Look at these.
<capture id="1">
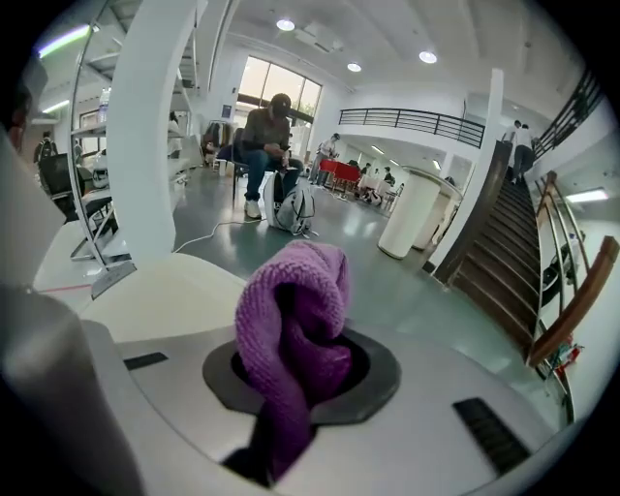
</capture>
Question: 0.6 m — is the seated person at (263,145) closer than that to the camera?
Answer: No.

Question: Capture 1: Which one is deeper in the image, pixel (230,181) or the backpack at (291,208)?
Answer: Pixel (230,181).

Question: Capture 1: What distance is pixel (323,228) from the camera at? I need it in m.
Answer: 1.44 m.

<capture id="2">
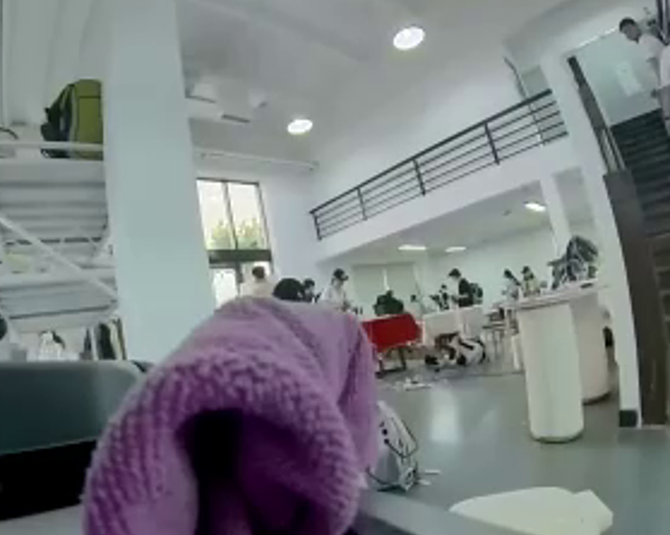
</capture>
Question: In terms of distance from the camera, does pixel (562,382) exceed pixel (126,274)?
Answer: Yes.

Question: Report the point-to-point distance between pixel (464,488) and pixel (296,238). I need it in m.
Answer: 7.35 m.

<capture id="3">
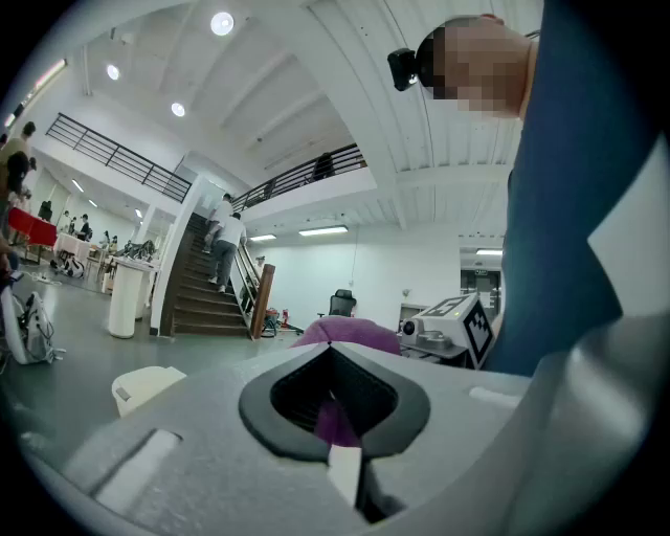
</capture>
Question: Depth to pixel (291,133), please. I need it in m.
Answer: 4.32 m.

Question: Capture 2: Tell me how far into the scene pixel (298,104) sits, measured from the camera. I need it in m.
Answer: 7.33 m.

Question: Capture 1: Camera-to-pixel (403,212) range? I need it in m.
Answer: 1.09 m.

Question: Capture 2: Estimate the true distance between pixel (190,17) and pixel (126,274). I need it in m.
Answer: 5.56 m.

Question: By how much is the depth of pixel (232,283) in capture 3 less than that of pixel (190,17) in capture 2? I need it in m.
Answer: 1.56 m.

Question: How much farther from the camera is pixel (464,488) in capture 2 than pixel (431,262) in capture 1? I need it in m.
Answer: 0.33 m.

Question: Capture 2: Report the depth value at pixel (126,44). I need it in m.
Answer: 1.06 m.

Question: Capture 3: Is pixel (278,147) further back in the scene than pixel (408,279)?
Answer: Yes.

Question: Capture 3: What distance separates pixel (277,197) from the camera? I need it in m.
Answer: 3.17 m.

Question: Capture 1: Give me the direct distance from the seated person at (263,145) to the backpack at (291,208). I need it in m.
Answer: 0.66 m.

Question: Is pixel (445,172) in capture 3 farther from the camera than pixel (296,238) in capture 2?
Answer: No.

